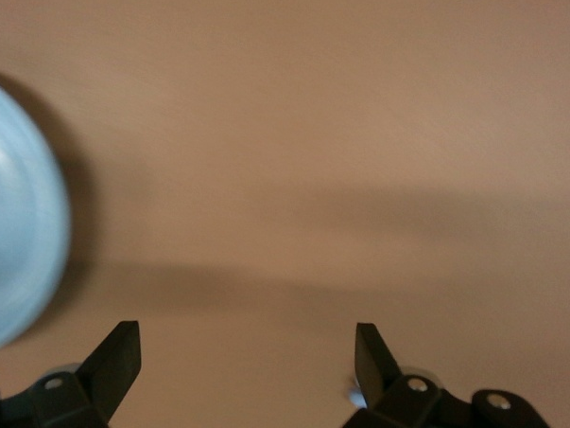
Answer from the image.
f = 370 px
Tell me how far the end effector's fingertips are from the blue plate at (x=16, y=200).
Answer: 189 millimeters
